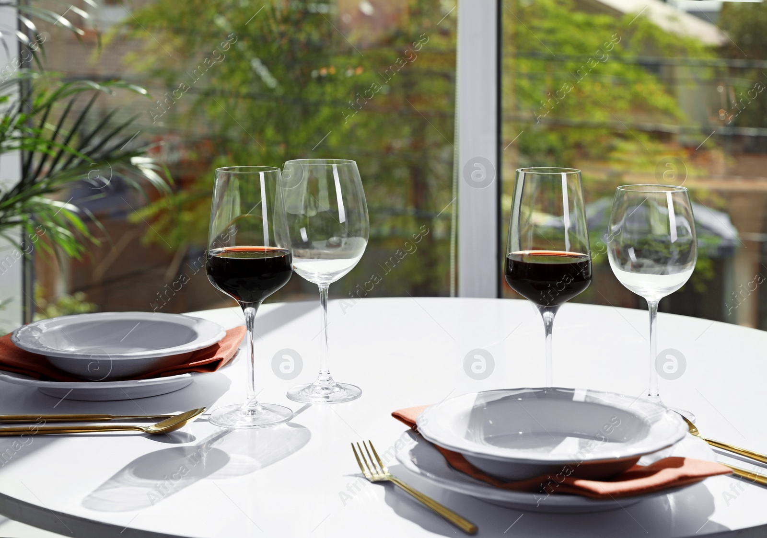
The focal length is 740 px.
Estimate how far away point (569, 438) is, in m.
0.65
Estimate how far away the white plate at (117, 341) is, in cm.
96.5
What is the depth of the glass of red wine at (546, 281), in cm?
79.0
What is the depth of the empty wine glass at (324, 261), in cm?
85.8
